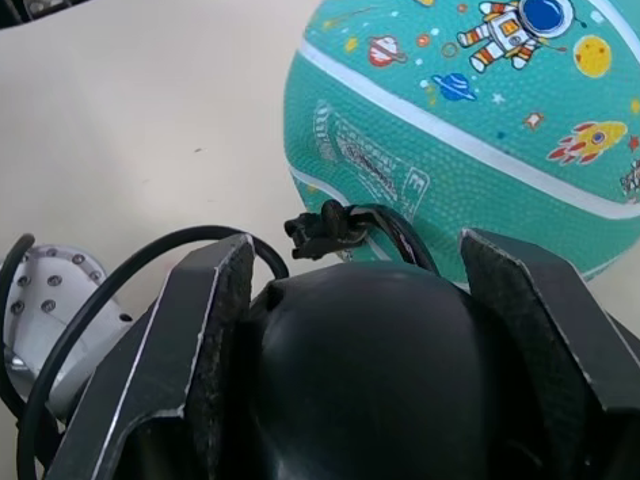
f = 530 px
Roughly how much farther back than point x=529, y=138 is point x=322, y=144?
a) 6.1 cm
b) 3.7 cm
Answer:
b) 3.7 cm
Give an estimate of the distance between point x=529, y=138 and point x=510, y=221.
a) 0.8 cm
b) 2.7 cm
c) 0.4 cm
d) 1.4 cm
Answer:
b) 2.7 cm
From the camera's point of view, is point x=397, y=182 more than 8 cm away?
a) No
b) Yes
Answer:
b) Yes
Distance from camera: which is greater, point x=510, y=221 or point x=163, y=358?
a) point x=163, y=358
b) point x=510, y=221
Answer:
b) point x=510, y=221
Let me know whether point x=7, y=220 is farther from the camera than 20 cm.
a) Yes
b) No
Answer:
a) Yes
Is the separation between point x=372, y=170 and the camera under 30 cm?
a) No
b) Yes
Answer:
b) Yes
